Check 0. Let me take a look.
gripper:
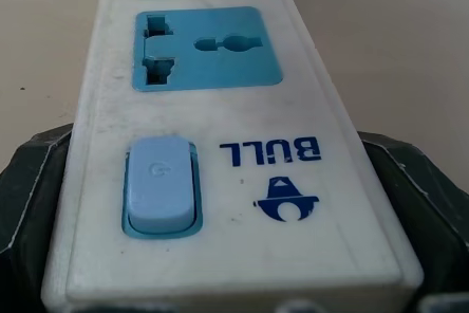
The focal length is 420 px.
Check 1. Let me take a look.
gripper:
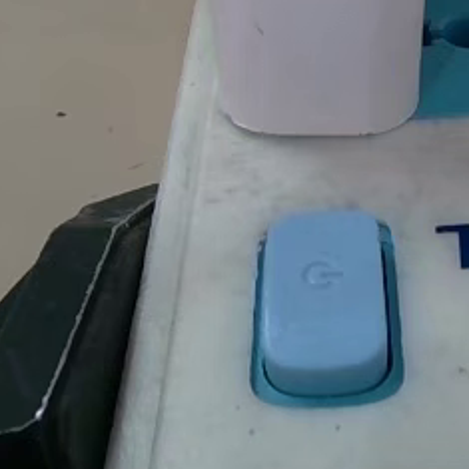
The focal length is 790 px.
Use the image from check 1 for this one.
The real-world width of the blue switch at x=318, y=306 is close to 12 mm.
